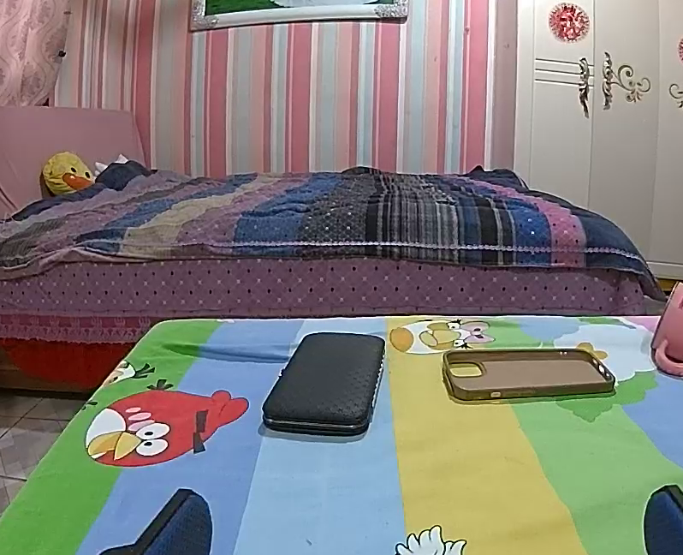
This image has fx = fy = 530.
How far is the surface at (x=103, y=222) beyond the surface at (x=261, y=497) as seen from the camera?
1.19 metres
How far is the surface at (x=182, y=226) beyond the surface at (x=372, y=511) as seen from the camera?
1.05 metres
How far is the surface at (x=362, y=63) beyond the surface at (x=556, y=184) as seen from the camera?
0.55 metres
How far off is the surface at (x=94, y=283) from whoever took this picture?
1.30 metres
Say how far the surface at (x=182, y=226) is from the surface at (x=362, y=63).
2.11 metres
